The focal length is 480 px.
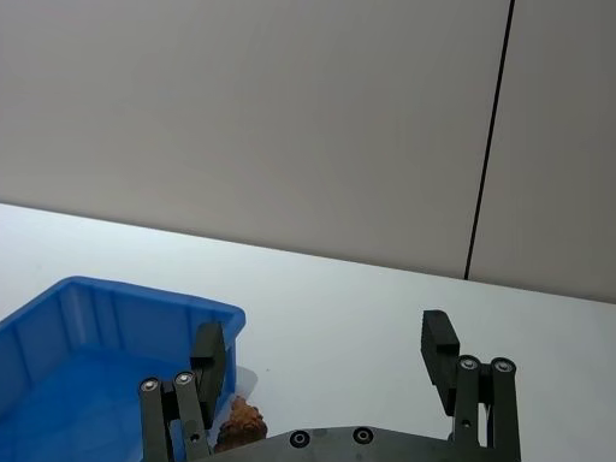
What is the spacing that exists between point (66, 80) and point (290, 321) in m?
0.450

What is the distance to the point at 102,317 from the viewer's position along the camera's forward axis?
43.0 centimetres

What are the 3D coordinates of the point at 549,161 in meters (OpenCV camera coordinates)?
(0.254, -0.073, 0.493)

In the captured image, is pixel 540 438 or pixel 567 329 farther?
pixel 567 329

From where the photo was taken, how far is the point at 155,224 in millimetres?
687

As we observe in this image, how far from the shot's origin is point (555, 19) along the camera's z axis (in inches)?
17.26

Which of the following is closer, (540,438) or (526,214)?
(540,438)

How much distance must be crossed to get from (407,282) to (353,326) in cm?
11.2

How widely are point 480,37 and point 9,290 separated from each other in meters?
0.578

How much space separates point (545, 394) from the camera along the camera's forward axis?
0.411m

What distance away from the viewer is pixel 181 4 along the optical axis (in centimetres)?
54.6

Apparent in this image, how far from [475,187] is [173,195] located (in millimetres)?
396

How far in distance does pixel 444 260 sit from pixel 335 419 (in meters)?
0.266

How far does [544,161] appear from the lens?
494 millimetres

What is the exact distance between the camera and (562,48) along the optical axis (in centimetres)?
44.6

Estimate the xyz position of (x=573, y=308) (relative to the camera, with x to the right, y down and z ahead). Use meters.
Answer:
(0.292, 0.085, 0.522)

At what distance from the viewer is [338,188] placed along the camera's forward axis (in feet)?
1.906

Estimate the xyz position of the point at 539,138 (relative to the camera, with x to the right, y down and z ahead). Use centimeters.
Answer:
(24.1, -9.6, 48.6)

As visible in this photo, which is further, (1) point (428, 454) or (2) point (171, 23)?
(2) point (171, 23)

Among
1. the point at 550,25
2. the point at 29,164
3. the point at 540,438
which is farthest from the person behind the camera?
the point at 29,164

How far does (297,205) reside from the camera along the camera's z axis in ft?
1.992

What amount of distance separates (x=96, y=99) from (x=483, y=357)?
0.568 m

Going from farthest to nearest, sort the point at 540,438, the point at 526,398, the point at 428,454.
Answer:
the point at 526,398 → the point at 540,438 → the point at 428,454
